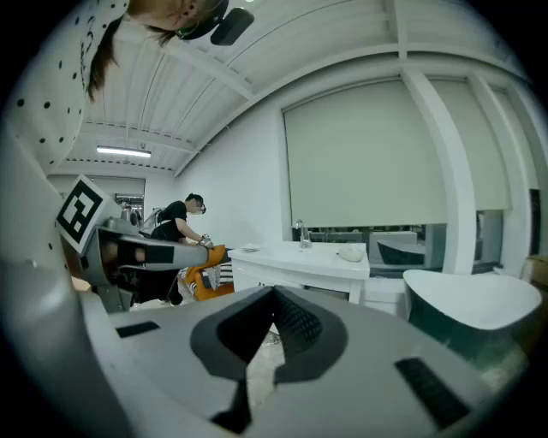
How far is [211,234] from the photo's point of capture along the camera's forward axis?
220.1cm

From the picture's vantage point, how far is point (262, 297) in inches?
3.66

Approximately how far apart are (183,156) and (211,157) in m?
1.468

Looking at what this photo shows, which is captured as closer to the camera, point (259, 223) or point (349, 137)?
point (349, 137)

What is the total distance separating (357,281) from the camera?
52.5 centimetres

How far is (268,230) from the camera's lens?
4.719 ft

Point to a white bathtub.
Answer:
(479, 299)

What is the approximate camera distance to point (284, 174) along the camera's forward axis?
1.420 meters

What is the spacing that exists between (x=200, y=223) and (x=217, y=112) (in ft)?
6.982

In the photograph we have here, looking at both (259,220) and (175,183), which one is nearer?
(259,220)

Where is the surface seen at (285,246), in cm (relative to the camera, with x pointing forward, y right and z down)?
(125.6, 11.3, 26.6)

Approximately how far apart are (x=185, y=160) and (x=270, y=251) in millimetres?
3396

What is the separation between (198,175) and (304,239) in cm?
272.8

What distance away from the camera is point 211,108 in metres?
1.565

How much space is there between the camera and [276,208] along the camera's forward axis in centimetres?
137.5

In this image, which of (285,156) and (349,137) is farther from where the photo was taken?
(285,156)

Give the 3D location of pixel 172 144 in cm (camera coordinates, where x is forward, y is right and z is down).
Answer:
(206.5, -214.3, -160.5)

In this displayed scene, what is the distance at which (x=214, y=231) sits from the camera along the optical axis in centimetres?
214.8
